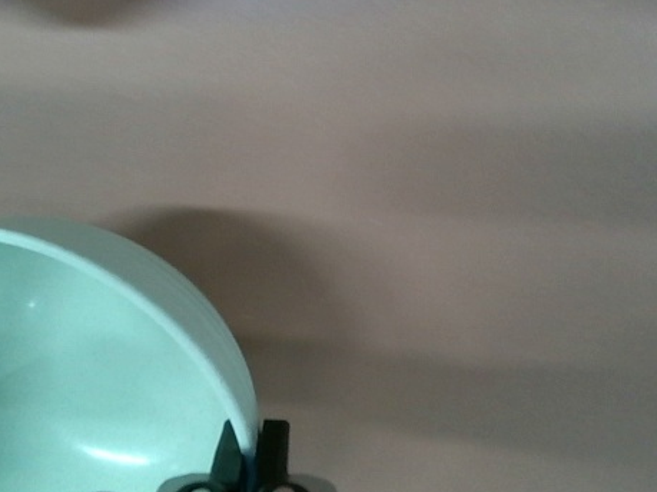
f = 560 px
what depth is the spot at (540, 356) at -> It's about 19.6 cm away.
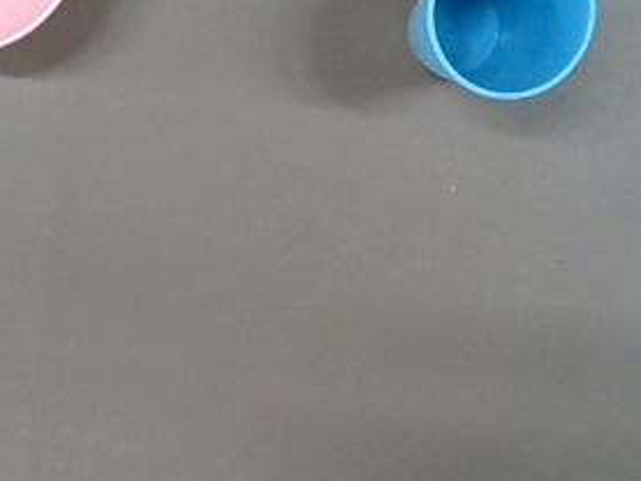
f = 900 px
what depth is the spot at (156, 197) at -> It's about 54.7 cm away.
